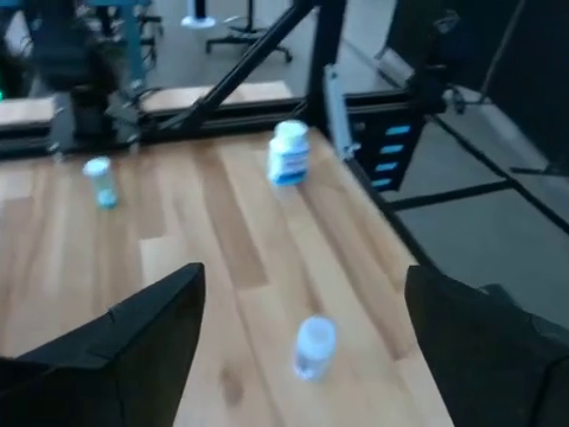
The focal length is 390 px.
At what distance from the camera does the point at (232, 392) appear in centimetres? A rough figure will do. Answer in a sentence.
The photo places the point at (232, 392) at a depth of 34 centimetres.

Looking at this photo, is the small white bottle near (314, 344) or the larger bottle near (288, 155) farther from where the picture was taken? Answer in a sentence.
When the small white bottle near (314, 344) and the larger bottle near (288, 155) are compared by camera distance, the farther is the larger bottle.

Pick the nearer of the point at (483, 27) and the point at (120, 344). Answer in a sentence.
Comparing the point at (483, 27) and the point at (120, 344), the smaller distance from the camera belongs to the point at (120, 344).

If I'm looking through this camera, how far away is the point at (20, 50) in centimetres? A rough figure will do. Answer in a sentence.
The distance from the camera to the point at (20, 50) is 214 centimetres.

